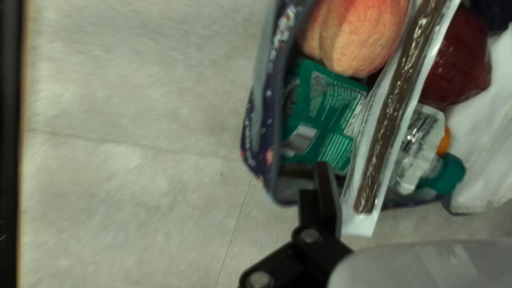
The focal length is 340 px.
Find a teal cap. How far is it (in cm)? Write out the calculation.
Position in the image: (443, 182)
Edges: (433, 189), (459, 158)
Size in the image = sqrt((459 - 433)^2 + (189 - 158)^2) = 40 px
Actual size ≈ 3.1 cm
Distance = focal length * actual size / size in the image = 340 * 3.1 / 40 = 26.4 cm
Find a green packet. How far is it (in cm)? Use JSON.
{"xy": [324, 95], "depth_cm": 21.8}
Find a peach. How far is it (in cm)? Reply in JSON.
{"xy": [352, 35], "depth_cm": 19.0}
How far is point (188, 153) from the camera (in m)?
0.280
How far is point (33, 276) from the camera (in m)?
0.290
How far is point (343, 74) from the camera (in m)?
0.214
